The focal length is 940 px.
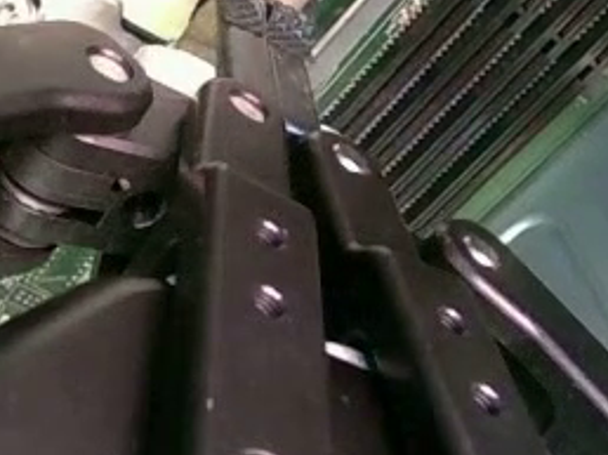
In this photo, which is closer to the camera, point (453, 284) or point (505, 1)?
point (453, 284)

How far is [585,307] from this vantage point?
187 mm

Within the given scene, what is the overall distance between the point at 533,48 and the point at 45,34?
0.371ft

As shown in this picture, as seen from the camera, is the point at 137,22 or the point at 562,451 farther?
the point at 137,22

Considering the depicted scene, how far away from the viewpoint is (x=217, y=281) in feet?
0.270

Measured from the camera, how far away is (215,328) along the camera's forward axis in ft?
0.252

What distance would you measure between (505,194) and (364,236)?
110mm

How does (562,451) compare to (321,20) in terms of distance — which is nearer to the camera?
(562,451)

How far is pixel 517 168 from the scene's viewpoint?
209 millimetres

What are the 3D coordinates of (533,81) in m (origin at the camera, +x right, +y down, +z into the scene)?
(0.046, -0.030, 0.196)

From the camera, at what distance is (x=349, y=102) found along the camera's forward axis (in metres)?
0.194

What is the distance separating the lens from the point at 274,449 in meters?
0.069

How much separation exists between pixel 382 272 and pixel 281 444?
0.116 ft

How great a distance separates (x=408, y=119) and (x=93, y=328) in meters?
0.129

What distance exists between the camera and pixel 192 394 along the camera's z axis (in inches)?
2.77

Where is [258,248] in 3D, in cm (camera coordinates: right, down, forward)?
(-0.5, 0.2, 9.0)

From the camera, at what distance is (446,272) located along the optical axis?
4.28 inches

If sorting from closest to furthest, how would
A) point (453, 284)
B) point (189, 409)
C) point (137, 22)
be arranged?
1. point (189, 409)
2. point (453, 284)
3. point (137, 22)

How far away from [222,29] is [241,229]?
59 mm

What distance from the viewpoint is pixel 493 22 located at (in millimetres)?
186

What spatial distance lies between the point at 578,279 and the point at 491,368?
0.104 metres

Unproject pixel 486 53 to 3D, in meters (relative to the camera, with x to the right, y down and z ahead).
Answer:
(0.036, -0.035, 0.190)

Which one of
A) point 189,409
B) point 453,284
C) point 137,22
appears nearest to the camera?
point 189,409
